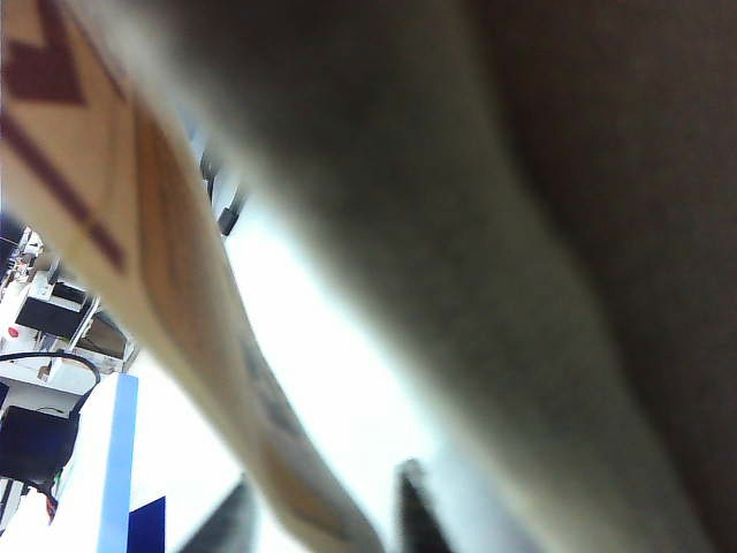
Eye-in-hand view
- Need to know if the point at column 244, row 501 is further from the camera than the point at column 75, row 324.
- No.
- Report the point-to-point distance between the point at column 75, row 324 and the point at column 256, row 234. Tell me briefly.
- Close to 333.9 centimetres.
- Which of the point at column 247, row 273 or the point at column 67, row 474 is the shorter distance from the camera? Reply in plain English.
- The point at column 247, row 273, by the look of it.
- Depth reading at the point at column 358, row 403? Answer in a sentence.
- The point at column 358, row 403 sits about 18.2 centimetres away.
- What's the difference between how far the point at column 52, row 366 is and how far the point at column 256, row 234 is from the camera? Answer in a sentence.
- I'd say 282.5 centimetres.
- Roughly how far is the point at column 52, row 366 from the point at column 247, row 273 in the actual scene? Answer in a sentence.
- That's roughly 343.9 centimetres.
